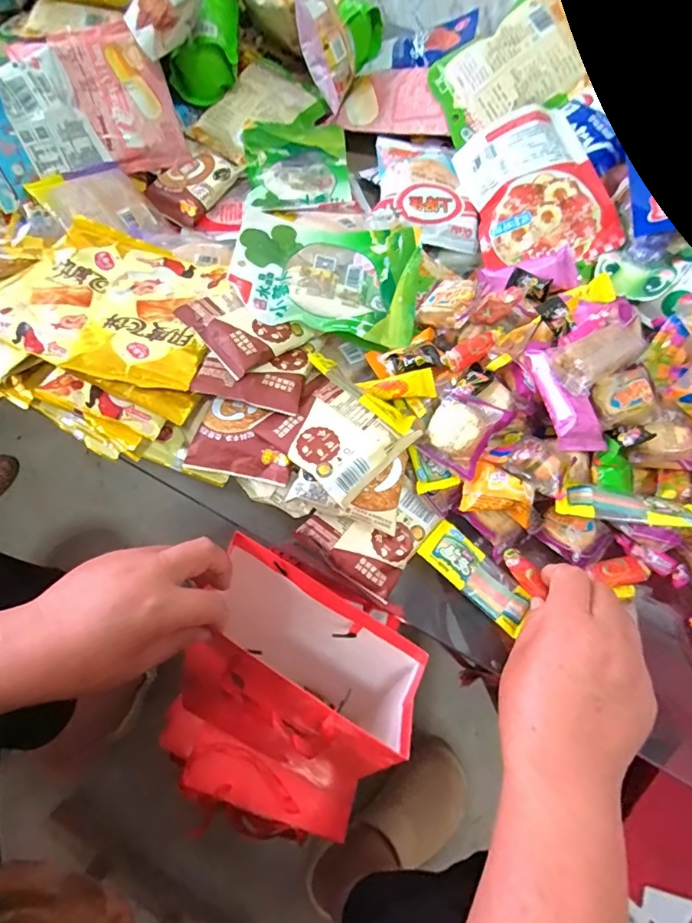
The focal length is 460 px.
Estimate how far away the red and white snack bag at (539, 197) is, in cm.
46.1
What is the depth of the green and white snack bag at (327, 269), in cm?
41.2
